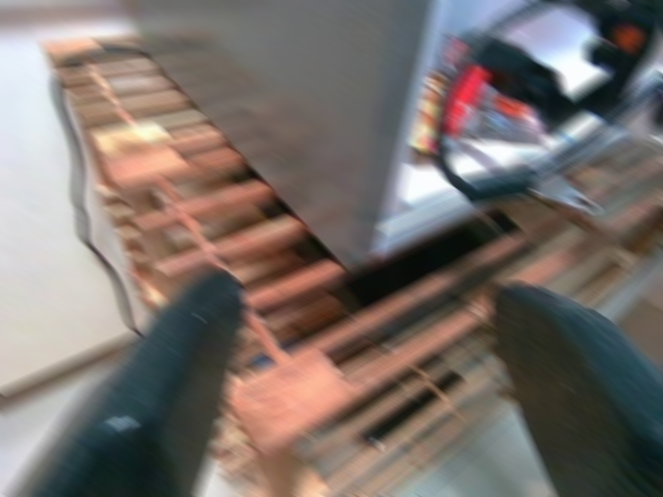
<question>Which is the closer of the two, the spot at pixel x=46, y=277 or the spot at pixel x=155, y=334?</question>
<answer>spot at pixel x=155, y=334</answer>
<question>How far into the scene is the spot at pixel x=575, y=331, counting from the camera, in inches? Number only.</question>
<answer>2.7</answer>
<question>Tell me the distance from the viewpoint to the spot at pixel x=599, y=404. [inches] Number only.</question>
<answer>2.4</answer>
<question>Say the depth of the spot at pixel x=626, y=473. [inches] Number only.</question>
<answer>2.2</answer>
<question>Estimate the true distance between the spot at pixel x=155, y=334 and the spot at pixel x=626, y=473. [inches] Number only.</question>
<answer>2.8</answer>
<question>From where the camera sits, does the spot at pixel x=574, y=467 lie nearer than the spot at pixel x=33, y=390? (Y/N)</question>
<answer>Y.</answer>
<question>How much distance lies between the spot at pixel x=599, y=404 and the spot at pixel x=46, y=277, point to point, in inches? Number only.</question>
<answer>29.3</answer>
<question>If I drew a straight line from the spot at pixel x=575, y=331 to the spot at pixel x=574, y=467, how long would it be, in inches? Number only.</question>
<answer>0.9</answer>
